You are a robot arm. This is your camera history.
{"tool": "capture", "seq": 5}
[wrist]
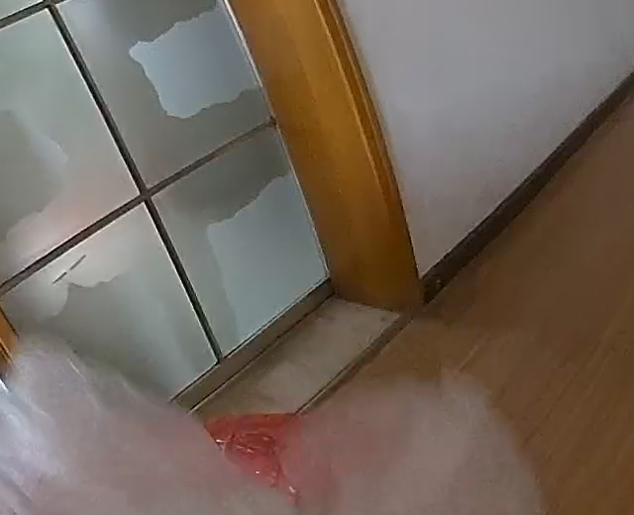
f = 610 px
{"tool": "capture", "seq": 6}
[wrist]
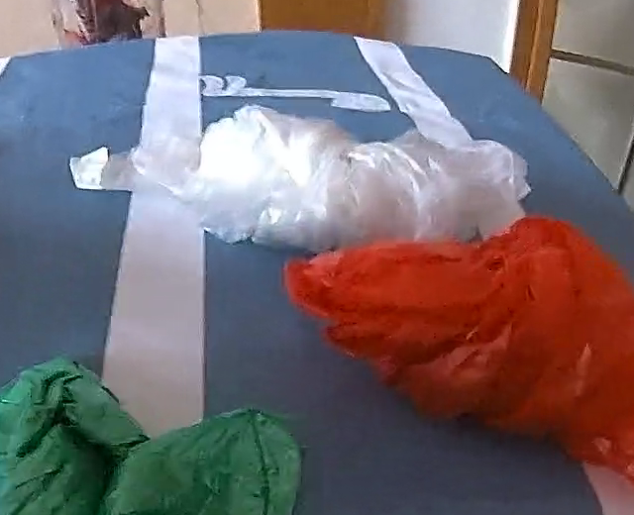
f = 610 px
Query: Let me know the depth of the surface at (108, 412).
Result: 12 cm
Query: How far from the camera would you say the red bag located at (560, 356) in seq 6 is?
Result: 13 cm
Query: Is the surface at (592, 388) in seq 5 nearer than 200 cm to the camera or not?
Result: yes
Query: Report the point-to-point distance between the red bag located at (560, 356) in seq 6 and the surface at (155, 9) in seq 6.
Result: 43 cm
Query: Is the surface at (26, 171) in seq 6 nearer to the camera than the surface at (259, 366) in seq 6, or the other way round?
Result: the surface at (259, 366) in seq 6
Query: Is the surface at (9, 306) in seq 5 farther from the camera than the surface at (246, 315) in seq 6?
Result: yes
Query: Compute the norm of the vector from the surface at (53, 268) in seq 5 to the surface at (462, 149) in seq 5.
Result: 117 cm
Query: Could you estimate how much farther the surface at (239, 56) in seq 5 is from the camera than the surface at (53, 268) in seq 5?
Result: 29 cm
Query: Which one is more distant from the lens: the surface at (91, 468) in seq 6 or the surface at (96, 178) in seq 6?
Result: the surface at (96, 178) in seq 6
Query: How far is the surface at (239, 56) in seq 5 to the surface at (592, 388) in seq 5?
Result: 114 cm
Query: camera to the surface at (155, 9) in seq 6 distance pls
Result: 46 cm
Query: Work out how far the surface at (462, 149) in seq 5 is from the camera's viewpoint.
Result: 175 cm
